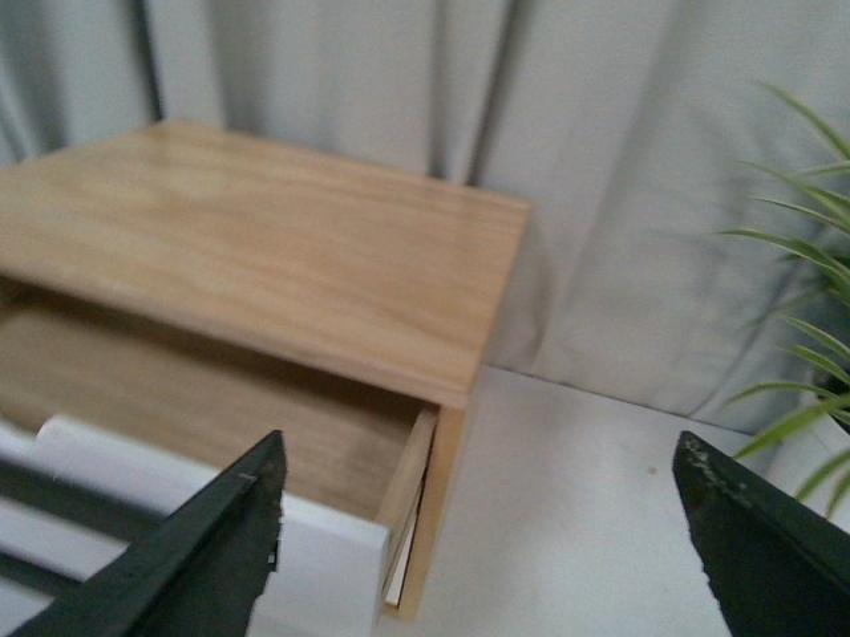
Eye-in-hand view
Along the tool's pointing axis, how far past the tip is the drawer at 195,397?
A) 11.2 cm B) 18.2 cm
B
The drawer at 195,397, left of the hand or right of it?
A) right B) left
B
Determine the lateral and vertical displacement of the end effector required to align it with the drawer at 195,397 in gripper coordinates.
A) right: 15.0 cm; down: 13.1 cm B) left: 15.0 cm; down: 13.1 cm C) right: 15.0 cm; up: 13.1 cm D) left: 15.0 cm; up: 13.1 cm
B
